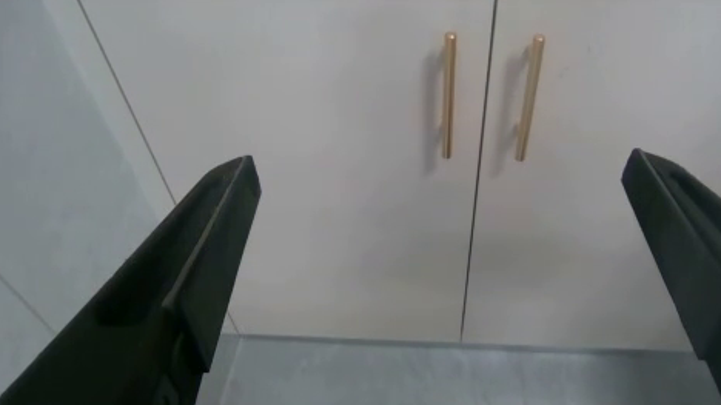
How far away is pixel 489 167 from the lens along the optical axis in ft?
1.796

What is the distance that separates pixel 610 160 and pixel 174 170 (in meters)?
0.503

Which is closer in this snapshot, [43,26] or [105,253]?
[43,26]

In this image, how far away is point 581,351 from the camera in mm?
900

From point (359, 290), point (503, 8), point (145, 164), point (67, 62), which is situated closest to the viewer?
point (503, 8)

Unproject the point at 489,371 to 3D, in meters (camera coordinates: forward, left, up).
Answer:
(0.901, -0.236, -0.312)

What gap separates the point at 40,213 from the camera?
0.496m

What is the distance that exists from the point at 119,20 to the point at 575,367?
0.878 m

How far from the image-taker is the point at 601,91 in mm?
459

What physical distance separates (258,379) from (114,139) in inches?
20.93

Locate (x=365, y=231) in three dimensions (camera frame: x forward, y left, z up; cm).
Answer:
(65.4, -0.7, -3.8)

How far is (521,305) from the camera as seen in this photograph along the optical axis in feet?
2.442

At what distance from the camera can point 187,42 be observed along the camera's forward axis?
0.484 meters

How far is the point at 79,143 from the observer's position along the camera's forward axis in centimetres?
53.9

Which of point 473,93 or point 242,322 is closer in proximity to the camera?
point 473,93

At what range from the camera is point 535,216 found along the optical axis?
59.8cm

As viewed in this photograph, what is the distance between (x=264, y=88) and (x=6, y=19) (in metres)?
0.220

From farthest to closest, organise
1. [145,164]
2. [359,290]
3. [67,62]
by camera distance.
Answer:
[359,290] → [145,164] → [67,62]

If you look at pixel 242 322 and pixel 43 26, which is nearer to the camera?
pixel 43 26

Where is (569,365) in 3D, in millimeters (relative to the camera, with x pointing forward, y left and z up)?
(887, -384, -302)

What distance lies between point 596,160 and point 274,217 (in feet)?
1.299

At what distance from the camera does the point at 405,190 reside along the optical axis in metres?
0.591

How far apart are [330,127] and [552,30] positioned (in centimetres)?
24.2
